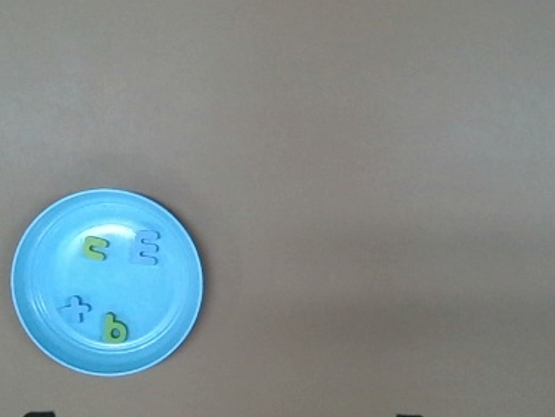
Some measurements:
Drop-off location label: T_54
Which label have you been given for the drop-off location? The drop-off location label is T_54.
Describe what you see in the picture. A round blue plate holding a few small green and blue letter and symbol pieces sits on a plain brown surface.
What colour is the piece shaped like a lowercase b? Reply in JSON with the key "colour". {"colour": "green"}
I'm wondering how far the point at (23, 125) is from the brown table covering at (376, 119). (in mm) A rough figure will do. 377mm
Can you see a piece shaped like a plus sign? Yes, there is a piece shaped like a plus sign.
